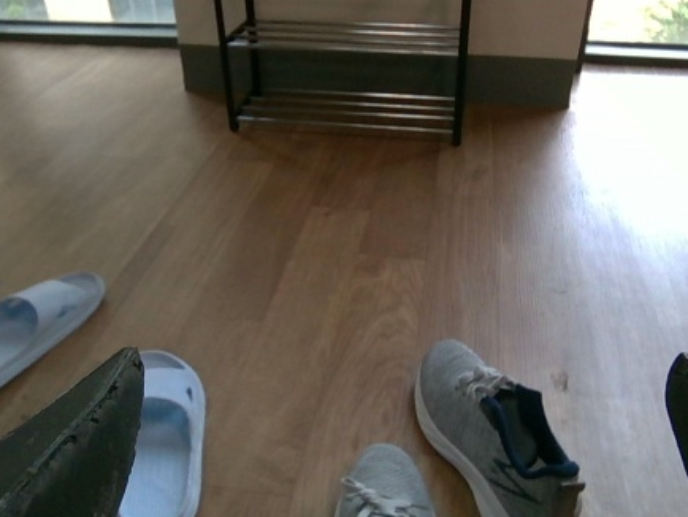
In terms of distance from the camera, does the spot at (80, 227) exceed the spot at (195, 135)? (Y/N)

N

Do you think the spot at (606, 341) or the spot at (118, 476) is closer to the camera?

The spot at (118, 476), by the look of it.

Distance, the spot at (118, 476) to the spot at (606, 341)?

About 81.9 cm apart.

Depth to the spot at (321, 289), please.

It's about 91.8 cm away.

In this picture, how far from the camera is the spot at (457, 151)?

127.5 cm or so.

